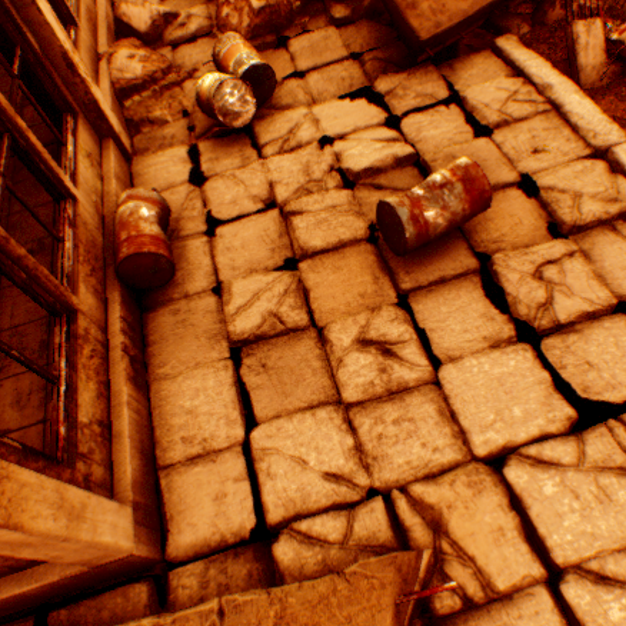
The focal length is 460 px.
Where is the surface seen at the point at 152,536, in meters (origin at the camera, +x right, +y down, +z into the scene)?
(-1.22, 1.71, 3.39)

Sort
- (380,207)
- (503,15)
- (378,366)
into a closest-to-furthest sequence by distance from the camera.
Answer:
(378,366) < (380,207) < (503,15)

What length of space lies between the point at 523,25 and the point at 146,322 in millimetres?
6377

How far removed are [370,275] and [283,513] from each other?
7.61 ft

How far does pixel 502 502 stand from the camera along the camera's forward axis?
10.4ft

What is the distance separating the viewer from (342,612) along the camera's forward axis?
8.57 feet

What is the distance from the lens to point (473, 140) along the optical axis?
526 cm

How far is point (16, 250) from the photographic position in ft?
10.6

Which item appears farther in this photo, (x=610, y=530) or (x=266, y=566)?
(x=266, y=566)

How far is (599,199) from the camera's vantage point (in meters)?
4.43

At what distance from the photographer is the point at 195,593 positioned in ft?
10.6

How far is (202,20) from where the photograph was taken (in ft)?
25.7

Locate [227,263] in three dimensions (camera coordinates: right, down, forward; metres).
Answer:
(-0.90, -0.50, 4.91)

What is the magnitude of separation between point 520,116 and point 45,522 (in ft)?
19.0

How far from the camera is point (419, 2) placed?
5.83 m

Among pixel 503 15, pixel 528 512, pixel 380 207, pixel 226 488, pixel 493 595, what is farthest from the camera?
pixel 503 15

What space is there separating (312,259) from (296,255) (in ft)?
0.57

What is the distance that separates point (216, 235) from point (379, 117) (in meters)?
2.53

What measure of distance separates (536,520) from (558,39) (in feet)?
20.9

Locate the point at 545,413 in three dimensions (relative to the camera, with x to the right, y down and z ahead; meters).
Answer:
(1.80, 0.79, 3.44)

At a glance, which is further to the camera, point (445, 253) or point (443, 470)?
point (445, 253)

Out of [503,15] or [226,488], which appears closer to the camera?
[226,488]

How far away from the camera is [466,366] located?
377 cm
